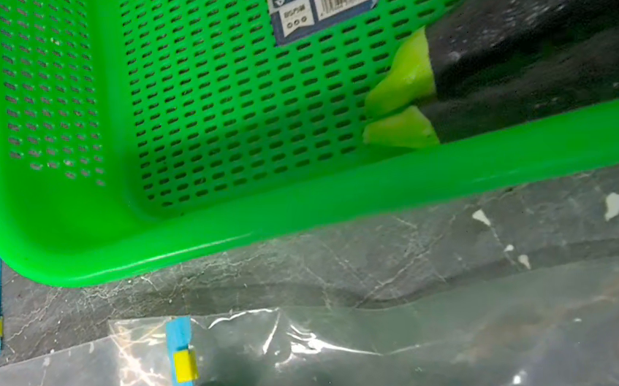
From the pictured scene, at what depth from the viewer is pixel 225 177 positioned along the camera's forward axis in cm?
27.9

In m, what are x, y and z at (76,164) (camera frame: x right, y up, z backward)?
(-0.131, 0.016, -0.256)

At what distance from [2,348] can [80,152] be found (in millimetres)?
147

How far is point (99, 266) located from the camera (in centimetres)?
18.4

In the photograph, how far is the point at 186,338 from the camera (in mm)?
231

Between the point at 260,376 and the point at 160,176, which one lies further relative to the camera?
the point at 160,176

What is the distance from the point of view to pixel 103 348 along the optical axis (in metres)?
0.28

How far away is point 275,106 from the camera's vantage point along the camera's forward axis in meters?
0.28

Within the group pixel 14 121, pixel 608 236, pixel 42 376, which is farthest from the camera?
pixel 42 376

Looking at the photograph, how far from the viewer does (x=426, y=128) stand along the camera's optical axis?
0.24 m

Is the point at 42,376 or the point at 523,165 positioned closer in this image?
the point at 523,165

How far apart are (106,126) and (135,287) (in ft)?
0.32

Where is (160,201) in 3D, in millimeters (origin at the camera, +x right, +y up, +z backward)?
(-90, -4, -284)

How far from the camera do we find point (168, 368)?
0.25 meters

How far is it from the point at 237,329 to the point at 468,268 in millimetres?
114

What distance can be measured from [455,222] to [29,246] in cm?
19.9

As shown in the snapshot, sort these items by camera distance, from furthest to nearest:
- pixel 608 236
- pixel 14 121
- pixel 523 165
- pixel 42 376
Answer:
1. pixel 42 376
2. pixel 608 236
3. pixel 14 121
4. pixel 523 165

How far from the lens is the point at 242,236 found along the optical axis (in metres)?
0.17

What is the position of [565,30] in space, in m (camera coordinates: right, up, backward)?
(0.097, 0.060, -0.246)

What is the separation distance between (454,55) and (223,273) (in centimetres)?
14.6

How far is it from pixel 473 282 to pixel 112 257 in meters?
0.17

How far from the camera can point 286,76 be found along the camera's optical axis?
0.934 feet

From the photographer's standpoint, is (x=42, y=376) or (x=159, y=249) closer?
(x=159, y=249)
